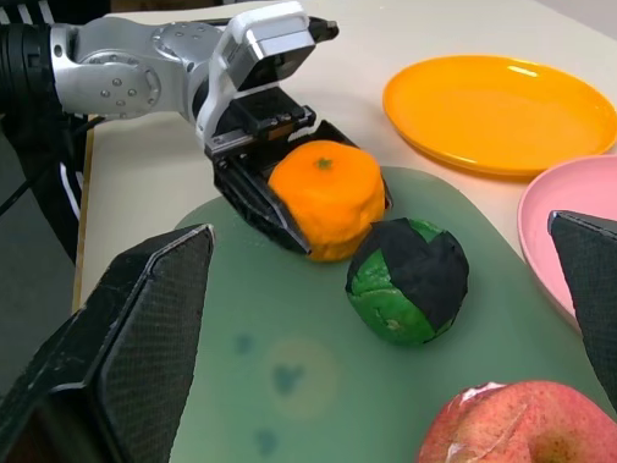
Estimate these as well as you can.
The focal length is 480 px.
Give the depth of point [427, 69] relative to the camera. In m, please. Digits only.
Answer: 0.478
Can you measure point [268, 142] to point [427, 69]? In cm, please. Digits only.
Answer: 25.4
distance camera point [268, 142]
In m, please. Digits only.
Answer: 0.303
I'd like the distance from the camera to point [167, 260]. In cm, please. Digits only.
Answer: 7.9
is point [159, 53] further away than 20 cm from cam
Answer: yep
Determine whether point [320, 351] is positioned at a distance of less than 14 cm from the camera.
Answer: nope
